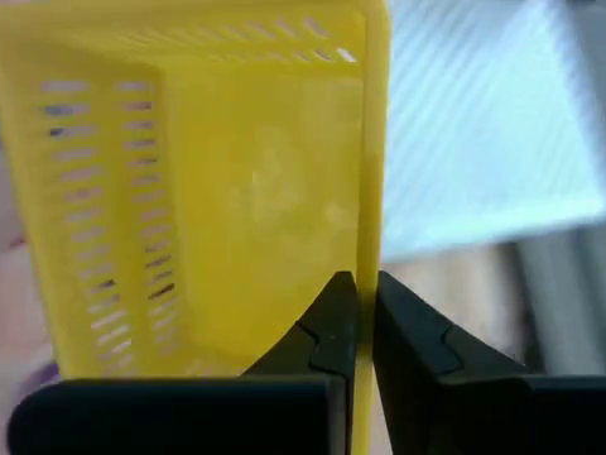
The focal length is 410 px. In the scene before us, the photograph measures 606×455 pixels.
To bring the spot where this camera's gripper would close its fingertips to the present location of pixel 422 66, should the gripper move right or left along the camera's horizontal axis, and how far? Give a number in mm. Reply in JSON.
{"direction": "right", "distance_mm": 69}

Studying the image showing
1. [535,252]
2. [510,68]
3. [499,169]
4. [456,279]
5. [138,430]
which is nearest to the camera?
[138,430]

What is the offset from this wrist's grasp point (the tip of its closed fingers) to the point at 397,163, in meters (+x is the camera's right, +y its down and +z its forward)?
(0.045, -0.060, 0.161)

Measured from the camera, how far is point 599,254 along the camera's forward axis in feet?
1.582

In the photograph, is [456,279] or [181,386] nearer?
[181,386]

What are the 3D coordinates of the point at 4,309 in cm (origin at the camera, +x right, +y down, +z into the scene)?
(-21.8, 6.0, 31.4)

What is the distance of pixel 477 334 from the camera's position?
41.4 centimetres

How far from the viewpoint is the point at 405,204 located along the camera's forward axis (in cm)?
26.5

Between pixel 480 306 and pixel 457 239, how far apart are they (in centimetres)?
19.0

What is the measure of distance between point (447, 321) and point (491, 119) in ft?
0.890

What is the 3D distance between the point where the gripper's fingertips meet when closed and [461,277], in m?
0.350

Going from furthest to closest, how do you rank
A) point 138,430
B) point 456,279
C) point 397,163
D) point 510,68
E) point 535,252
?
point 535,252 > point 456,279 > point 510,68 > point 397,163 > point 138,430

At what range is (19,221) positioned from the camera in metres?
0.328

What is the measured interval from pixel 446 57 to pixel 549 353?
1.103 ft

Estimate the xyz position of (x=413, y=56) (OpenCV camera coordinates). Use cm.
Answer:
(8.0, -12.4, 29.3)

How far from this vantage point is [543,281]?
0.446m

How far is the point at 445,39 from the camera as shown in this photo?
304 mm

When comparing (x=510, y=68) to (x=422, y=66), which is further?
(x=510, y=68)

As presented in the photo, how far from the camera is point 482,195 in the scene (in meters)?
0.283

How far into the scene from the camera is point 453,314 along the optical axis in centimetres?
41.2

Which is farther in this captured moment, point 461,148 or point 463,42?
point 463,42

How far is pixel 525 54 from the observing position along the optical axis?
32.4 centimetres

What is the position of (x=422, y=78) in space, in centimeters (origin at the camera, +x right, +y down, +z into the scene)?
(8.6, -10.7, 29.0)

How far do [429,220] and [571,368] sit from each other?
1.033ft

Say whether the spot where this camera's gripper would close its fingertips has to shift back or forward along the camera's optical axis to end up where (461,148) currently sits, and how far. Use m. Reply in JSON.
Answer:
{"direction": "forward", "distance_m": 0.178}

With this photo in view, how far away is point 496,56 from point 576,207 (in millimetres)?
135

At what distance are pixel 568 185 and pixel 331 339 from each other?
31.9 cm
